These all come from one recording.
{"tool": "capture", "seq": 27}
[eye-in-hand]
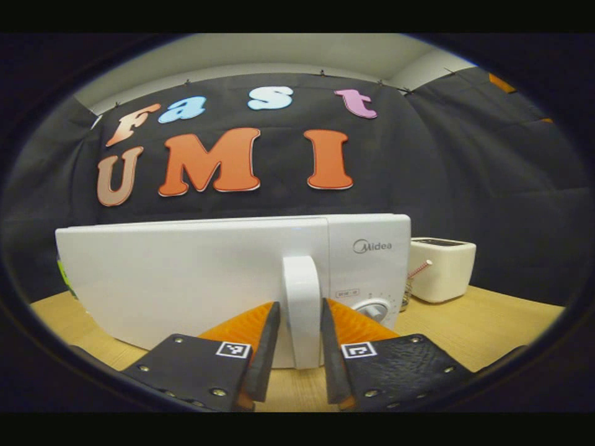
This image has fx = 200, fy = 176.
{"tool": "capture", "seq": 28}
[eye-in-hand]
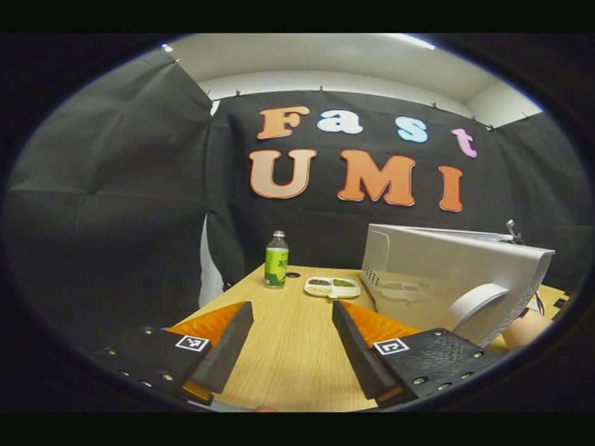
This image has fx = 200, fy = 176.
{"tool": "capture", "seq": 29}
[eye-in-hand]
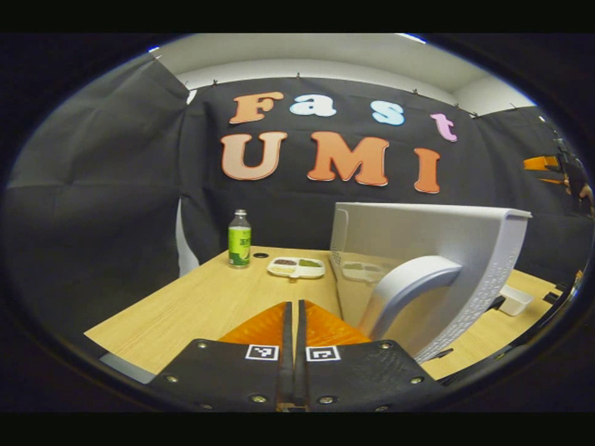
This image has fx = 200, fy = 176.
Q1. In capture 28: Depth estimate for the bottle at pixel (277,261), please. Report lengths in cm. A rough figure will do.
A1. ~52 cm

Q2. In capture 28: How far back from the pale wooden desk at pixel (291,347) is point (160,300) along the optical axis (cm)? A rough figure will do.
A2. ~36 cm

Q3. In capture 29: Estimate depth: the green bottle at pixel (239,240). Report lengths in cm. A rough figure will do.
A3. ~52 cm

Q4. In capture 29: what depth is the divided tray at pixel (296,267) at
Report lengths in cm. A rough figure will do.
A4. ~59 cm

